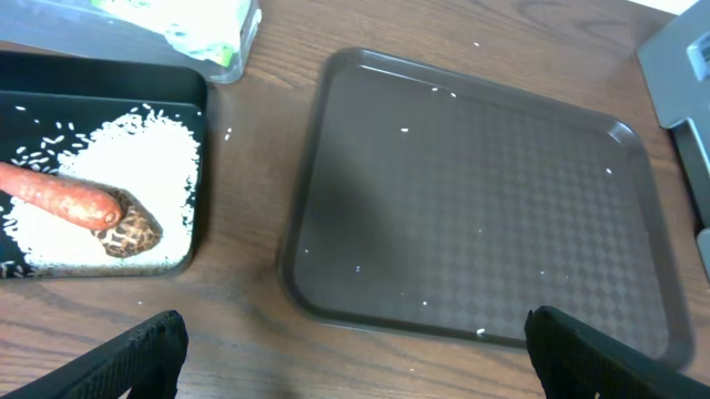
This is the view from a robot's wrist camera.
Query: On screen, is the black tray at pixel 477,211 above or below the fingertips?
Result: In the image, the black tray at pixel 477,211 is above the fingertips.
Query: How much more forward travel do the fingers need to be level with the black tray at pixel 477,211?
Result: The black tray at pixel 477,211: 10.1 inches.
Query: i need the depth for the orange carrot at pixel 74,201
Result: 9.6 inches from the camera.
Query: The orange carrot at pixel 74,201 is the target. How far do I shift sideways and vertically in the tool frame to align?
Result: Shift 7.6 inches to the left and 1.4 inches down.
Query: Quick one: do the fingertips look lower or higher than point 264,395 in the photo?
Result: The fingertips are higher in the photo.
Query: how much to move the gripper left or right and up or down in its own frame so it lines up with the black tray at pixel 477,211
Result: In the end effector's frame, pointing the fingers straight at the black tray at pixel 477,211 calls for a shift of 4.8 inches to the right and 3.9 inches down.
